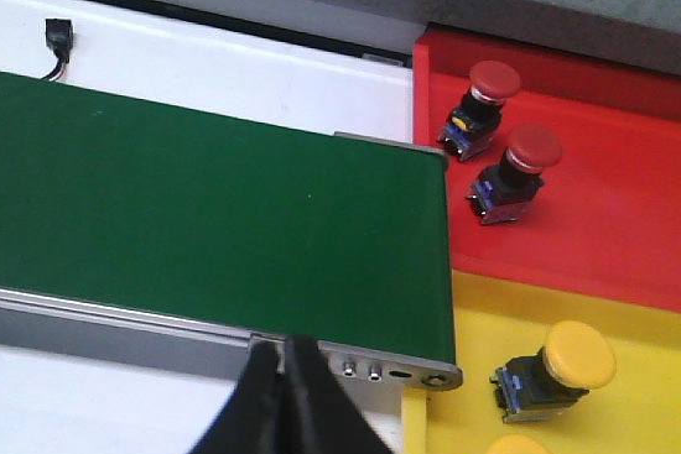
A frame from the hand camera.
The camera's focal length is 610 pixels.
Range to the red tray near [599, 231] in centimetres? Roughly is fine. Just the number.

48

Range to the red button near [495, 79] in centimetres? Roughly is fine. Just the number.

45

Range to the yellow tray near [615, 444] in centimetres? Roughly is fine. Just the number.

38

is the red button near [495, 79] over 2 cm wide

Yes

